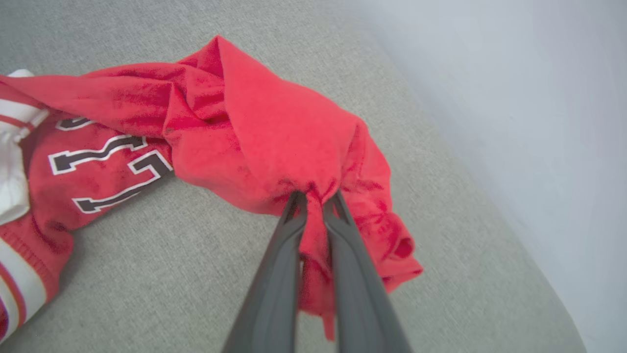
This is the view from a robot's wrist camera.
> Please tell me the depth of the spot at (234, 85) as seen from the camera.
4.6 in
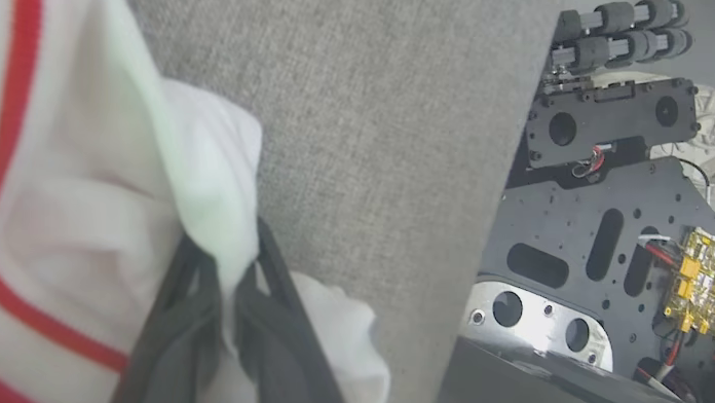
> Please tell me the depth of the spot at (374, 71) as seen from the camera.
5.1 in
